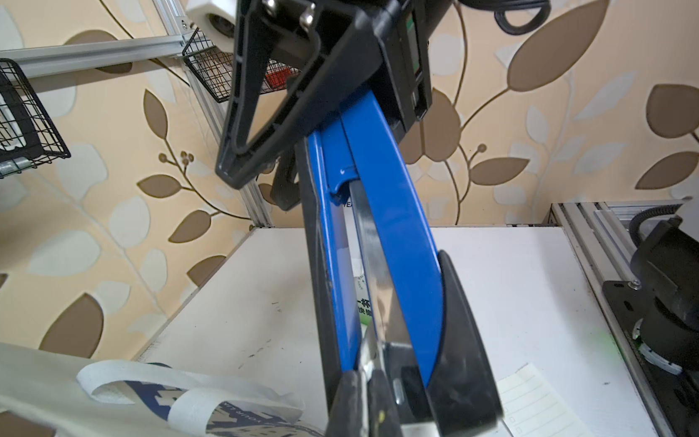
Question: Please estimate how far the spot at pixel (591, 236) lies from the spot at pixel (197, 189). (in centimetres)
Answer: around 78.7 centimetres

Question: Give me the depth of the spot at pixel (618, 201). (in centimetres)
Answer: around 51.3 centimetres

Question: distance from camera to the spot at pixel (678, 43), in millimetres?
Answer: around 388 millimetres

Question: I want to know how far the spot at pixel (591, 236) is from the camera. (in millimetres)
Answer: around 460 millimetres

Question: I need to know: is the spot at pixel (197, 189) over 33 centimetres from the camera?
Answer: yes

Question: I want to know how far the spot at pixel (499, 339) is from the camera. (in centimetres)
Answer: around 35.5 centimetres

